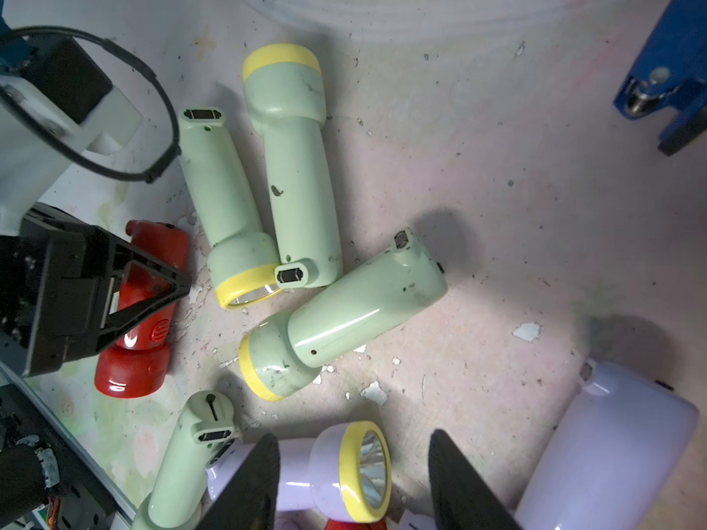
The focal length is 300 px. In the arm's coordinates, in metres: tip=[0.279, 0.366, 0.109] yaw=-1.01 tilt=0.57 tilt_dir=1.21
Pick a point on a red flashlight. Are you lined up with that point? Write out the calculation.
Red flashlight: at (135, 366)
Where the gripper would land: (404, 359)
Gap right in the image ≈ -0.190 m
Gap up in the image ≈ -0.018 m
Image right, in the arm's axes = (cos(yaw), sin(yaw)) = (cos(-1.01), sin(-1.01)) = (0.532, -0.847)
Image up, in the arm's axes = (-sin(yaw), cos(yaw)) = (0.847, 0.532)
Move = gap right × image right + gap up × image up = -0.190 × (0.532, -0.847) + (-0.018) × (0.847, 0.532) = (-0.116, 0.151) m
New position = tip + move = (0.279, 0.366) + (-0.116, 0.151) = (0.163, 0.517) m
Distance to move = √((-0.116)² + 0.151²) = 0.190 m
Lined up (within 0.02 m)? 0.190 ≥ 0.02, so no
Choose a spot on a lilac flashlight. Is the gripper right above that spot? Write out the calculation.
Lilac flashlight: at (331, 467)
Where the gripper would land: (404, 359)
Gap right in the image ≈ -0.031 m
Gap up in the image ≈ -0.047 m
Image right, in the arm's axes = (cos(yaw), sin(yaw)) = (cos(-1.01), sin(-1.01)) = (0.532, -0.847)
Image up, in the arm's axes = (-sin(yaw), cos(yaw)) = (0.847, 0.532)
Move = gap right × image right + gap up × image up = -0.031 × (0.532, -0.847) + (-0.047) × (0.847, 0.532) = (-0.056, 0.001) m
New position = tip + move = (0.279, 0.366) + (-0.056, 0.001) = (0.223, 0.367) m
Distance to move = √((-0.056)² + 0.001²) = 0.056 m
Lined up (within 0.02 m)? 0.056 ≥ 0.02, so no
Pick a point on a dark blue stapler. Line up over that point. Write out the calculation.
Dark blue stapler: at (691, 74)
Where the gripper would land: (404, 359)
Gap right in the image ≈ 0.111 m
Gap up in the image ≈ 0.120 m
Image right, in the arm's axes = (cos(yaw), sin(yaw)) = (cos(-1.01), sin(-1.01)) = (0.532, -0.847)
Image up, in the arm's axes = (-sin(yaw), cos(yaw)) = (0.847, 0.532)
Move = gap right × image right + gap up × image up = 0.111 × (0.532, -0.847) + 0.120 × (0.847, 0.532) = (0.161, -0.030) m
New position = tip + move = (0.279, 0.366) + (0.161, -0.030) = (0.440, 0.336) m
Distance to move = √(0.161² + (-0.030)²) = 0.164 m
Already lined up (within 0.02 m)? 0.164 ≥ 0.02, so no
